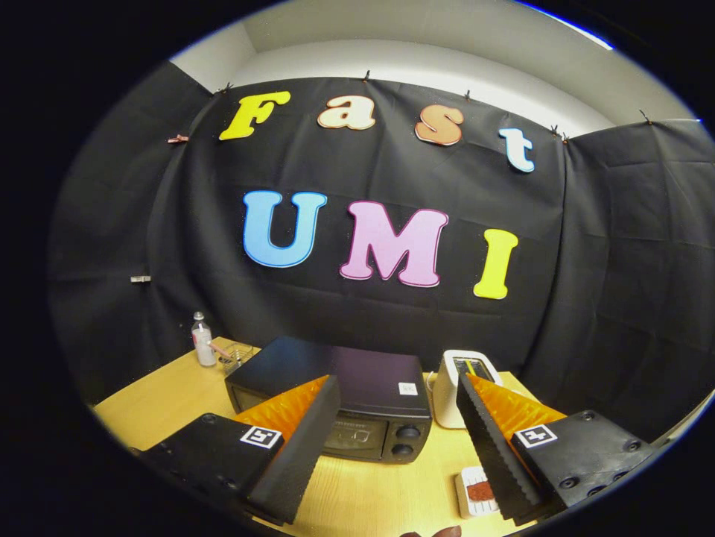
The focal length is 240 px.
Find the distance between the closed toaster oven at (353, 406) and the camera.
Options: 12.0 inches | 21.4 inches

12.0 inches

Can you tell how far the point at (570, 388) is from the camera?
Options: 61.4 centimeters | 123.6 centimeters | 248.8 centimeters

61.4 centimeters

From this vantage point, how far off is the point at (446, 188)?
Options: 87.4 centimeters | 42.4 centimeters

87.4 centimeters

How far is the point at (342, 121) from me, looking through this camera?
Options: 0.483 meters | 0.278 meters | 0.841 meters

0.841 meters

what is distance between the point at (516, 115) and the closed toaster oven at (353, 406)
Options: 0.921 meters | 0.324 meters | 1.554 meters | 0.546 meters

1.554 meters

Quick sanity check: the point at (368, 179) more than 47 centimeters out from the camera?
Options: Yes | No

Yes

